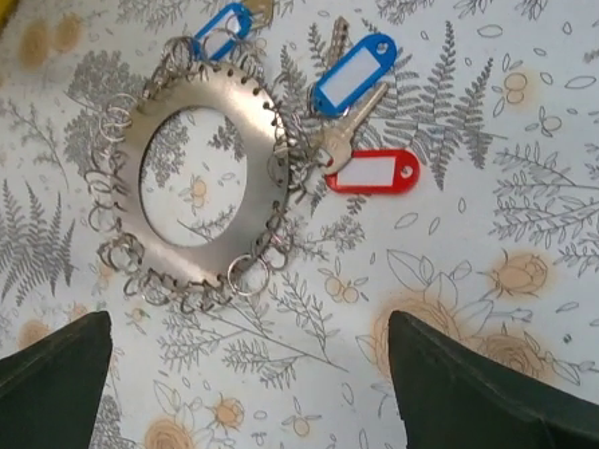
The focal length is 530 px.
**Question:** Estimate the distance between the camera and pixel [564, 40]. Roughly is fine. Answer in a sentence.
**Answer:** The distance between the camera and pixel [564, 40] comes out to 234 mm.

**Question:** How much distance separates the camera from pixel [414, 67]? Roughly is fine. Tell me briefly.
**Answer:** Pixel [414, 67] sits 263 mm from the camera.

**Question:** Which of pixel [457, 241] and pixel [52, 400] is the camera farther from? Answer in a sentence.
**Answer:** Between pixel [52, 400] and pixel [457, 241], the one that lies farther from the camera is pixel [457, 241].

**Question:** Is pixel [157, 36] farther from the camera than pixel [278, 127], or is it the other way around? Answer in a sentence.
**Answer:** In this photo, of pixel [157, 36] and pixel [278, 127], the more distant one is pixel [157, 36].

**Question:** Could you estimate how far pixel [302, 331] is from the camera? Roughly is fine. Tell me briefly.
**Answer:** In camera coordinates, pixel [302, 331] has a depth of 279 mm.

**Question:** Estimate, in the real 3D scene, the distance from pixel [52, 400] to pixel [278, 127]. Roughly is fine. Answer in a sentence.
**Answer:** Measured point to point, pixel [52, 400] and pixel [278, 127] are 215 mm apart.

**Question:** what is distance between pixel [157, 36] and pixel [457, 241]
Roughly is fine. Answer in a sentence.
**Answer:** Pixel [457, 241] lies at a distance from pixel [157, 36] of about 233 mm.

